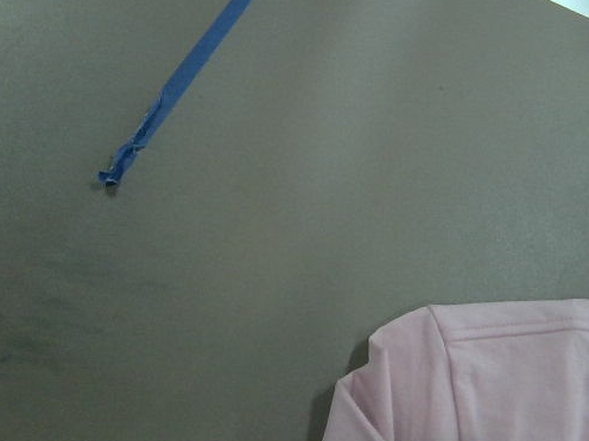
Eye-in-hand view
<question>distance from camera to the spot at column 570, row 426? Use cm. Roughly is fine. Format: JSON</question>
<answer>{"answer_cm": 22}</answer>
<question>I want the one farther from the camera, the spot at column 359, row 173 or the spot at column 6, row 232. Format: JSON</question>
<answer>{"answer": "spot at column 359, row 173"}</answer>
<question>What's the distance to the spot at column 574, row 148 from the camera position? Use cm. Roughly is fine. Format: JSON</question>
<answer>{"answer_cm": 30}</answer>
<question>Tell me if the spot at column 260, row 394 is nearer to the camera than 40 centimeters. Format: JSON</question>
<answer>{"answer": true}</answer>
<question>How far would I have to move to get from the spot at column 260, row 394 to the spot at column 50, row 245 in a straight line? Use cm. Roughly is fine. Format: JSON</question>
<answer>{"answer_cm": 10}</answer>
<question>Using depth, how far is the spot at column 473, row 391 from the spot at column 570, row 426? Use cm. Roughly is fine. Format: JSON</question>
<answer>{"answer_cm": 4}</answer>
